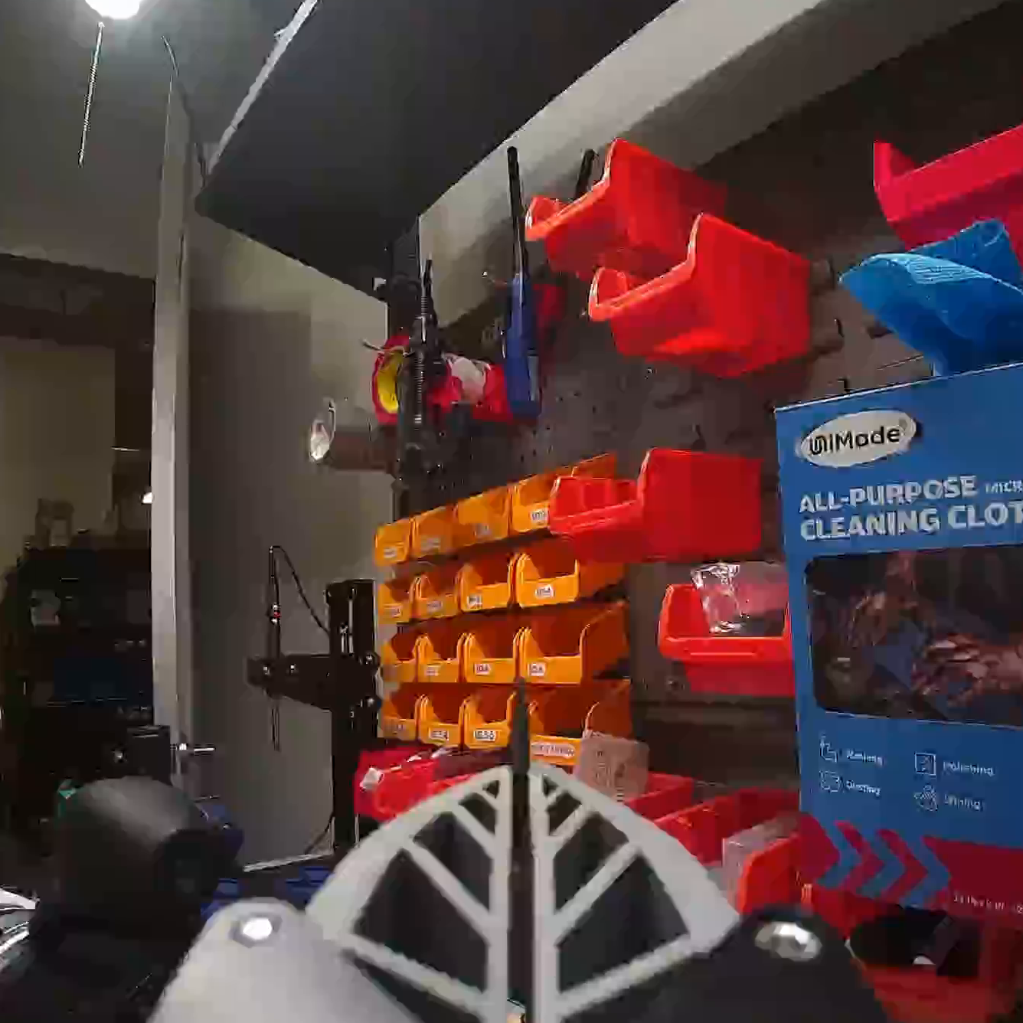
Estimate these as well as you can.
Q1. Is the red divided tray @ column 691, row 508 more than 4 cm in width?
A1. Yes

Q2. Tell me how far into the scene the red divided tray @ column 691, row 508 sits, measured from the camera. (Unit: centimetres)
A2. 55 cm

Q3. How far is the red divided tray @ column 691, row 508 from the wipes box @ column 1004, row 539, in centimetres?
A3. 28 cm

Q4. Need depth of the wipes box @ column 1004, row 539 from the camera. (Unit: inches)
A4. 11 in

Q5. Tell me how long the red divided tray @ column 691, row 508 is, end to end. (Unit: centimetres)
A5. 17 cm

